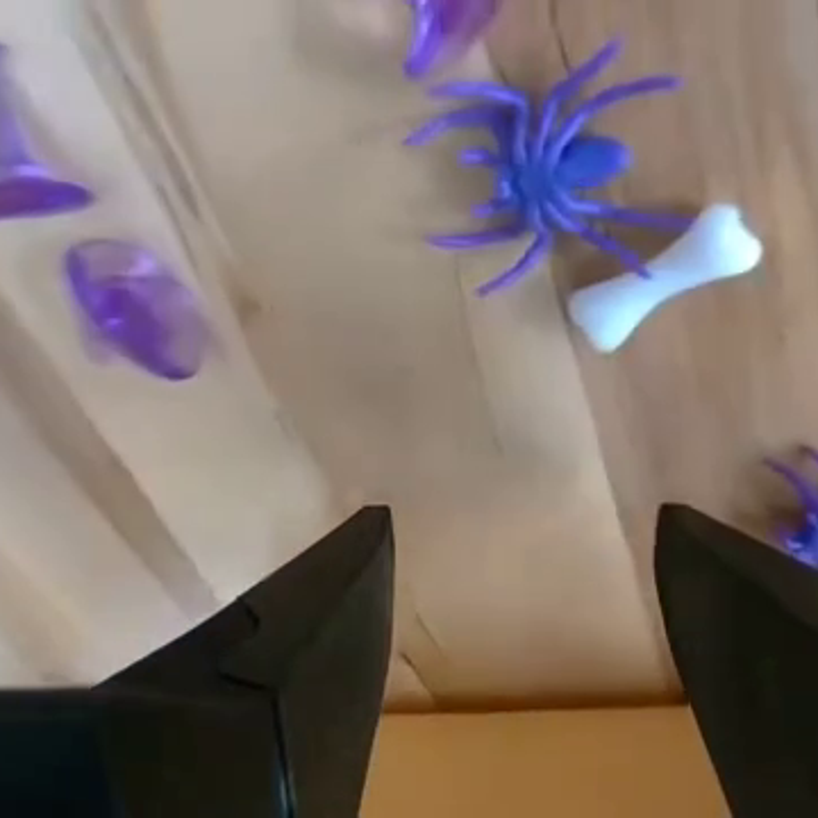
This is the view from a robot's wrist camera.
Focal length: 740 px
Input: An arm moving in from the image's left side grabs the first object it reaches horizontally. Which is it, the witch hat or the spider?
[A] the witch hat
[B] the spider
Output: A
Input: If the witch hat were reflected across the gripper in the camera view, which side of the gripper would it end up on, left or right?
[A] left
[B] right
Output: B
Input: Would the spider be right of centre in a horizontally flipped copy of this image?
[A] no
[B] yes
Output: A
